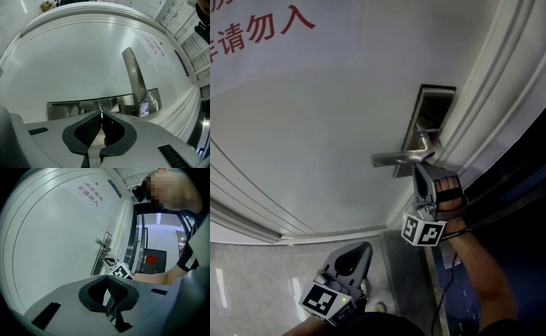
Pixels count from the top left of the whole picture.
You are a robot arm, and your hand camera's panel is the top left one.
The depth at the lock plate at (75, 106) is 122 millimeters.
The depth at the handle at (133, 76) is 111 millimeters.
The depth at pixel (112, 63) is 179 millimeters.
The depth at pixel (94, 60) is 172 millimeters.
